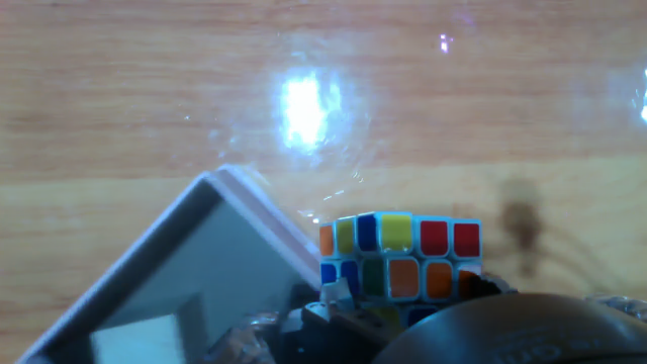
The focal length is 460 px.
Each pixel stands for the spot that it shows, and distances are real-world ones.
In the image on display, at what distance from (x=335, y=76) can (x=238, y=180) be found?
0.100 meters

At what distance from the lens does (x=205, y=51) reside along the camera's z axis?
1.055 feet

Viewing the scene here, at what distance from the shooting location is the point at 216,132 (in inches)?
12.70

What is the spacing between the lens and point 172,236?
1.014ft

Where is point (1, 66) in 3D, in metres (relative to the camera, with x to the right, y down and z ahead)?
(-0.229, -0.083, 0.319)

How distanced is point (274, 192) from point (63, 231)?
0.150m

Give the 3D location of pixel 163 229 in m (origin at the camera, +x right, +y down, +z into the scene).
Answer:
(-0.097, 0.026, 0.267)

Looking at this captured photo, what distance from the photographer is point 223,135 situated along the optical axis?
12.71 inches

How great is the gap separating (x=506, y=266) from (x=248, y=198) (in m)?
0.189

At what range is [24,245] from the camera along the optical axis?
0.322m

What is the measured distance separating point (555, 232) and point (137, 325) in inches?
11.15

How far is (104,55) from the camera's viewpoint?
320 millimetres

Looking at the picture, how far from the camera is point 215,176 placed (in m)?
0.262

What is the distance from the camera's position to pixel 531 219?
0.328m

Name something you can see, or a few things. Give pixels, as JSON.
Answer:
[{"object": "gift box", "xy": [243, 218]}, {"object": "puzzle cube", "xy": [400, 265]}]
